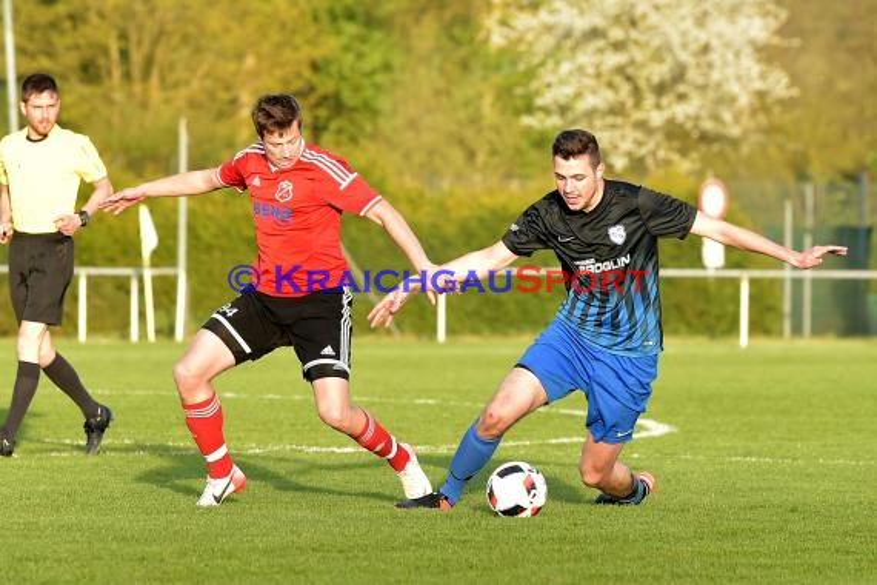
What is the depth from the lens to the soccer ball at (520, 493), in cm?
1923.4
